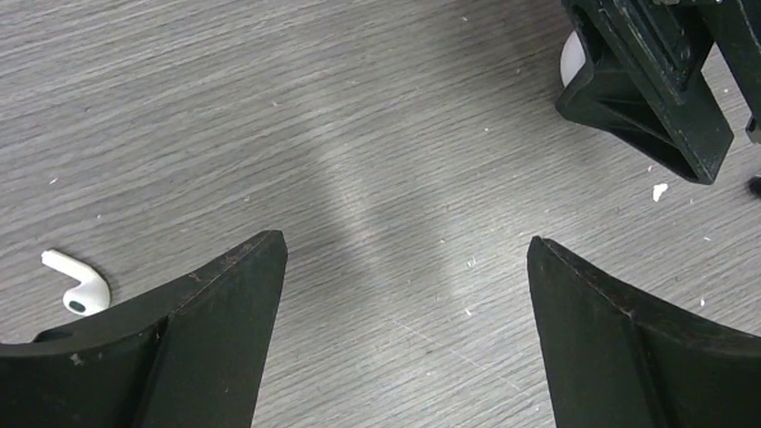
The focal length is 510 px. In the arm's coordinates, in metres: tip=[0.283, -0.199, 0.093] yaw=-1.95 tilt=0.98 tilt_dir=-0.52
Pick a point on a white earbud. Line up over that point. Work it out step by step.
White earbud: at (86, 300)
Where the gripper would land: (369, 238)
Gap right in the image ≈ -0.111 m
Gap up in the image ≈ -0.025 m
Image right, in the arm's axes = (cos(yaw), sin(yaw)) = (cos(-1.95), sin(-1.95)) = (-0.370, -0.929)
Image up, in the arm's axes = (-sin(yaw), cos(yaw)) = (0.929, -0.370)
Move = gap right · image right + gap up · image up = -0.111 · (-0.370, -0.929) + (-0.025) · (0.929, -0.370) = (0.018, 0.112) m
Target = tip + move = (0.283, -0.199) + (0.018, 0.112) = (0.301, -0.087) m
Length of the move = √(0.018² + 0.112²) = 0.113 m
Lined up before the move (within 0.02 m)? 0.113 ≥ 0.02, so no
